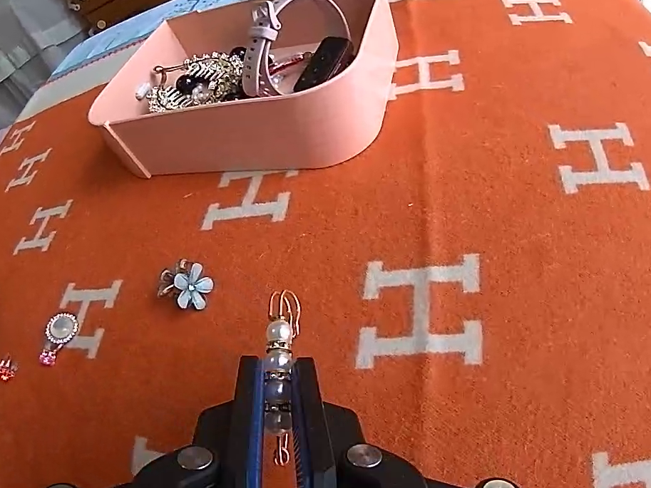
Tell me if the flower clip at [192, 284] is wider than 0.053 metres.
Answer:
No.
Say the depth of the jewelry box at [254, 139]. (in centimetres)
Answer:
21 centimetres.
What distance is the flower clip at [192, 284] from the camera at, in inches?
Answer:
8 inches.
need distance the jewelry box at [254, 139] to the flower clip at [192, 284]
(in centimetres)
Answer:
8 centimetres.
